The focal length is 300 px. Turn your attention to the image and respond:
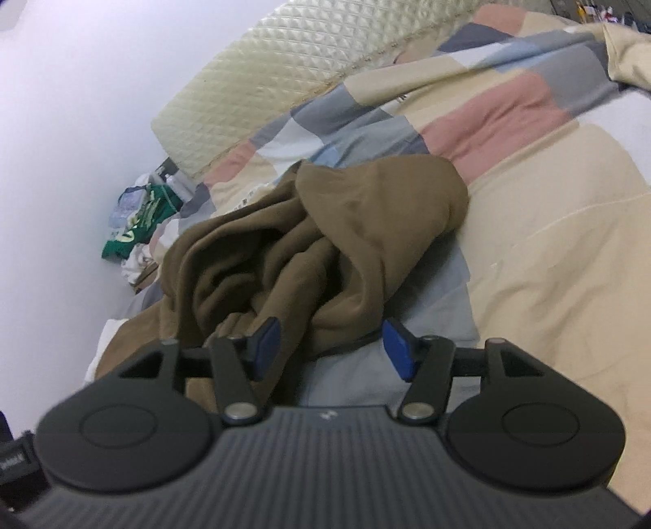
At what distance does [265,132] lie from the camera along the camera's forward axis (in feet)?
2.698

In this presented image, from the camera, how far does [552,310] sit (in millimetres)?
176

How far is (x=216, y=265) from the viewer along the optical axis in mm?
319

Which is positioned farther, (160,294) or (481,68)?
(160,294)

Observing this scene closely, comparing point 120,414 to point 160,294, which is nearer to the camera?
point 120,414

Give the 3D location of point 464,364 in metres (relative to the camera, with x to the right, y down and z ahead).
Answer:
(0.042, 0.034, 0.084)

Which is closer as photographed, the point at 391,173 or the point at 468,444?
the point at 468,444

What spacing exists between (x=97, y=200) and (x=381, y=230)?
1.641 m

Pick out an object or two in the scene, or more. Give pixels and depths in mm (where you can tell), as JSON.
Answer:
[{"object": "green garment", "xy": [138, 228], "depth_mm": 1204}, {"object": "sweatshirt", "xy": [325, 243]}]

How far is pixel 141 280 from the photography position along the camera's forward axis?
125.2 centimetres

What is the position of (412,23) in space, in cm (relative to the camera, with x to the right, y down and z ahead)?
(28.4, -81.7, 80.4)

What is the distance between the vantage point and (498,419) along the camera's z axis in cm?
4.9

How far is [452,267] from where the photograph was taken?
10.58 inches

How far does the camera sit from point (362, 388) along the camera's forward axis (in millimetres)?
232

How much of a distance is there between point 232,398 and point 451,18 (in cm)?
120.4

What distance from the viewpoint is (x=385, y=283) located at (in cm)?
24.2

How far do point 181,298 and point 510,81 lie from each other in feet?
1.899

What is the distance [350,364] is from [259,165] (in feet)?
2.402
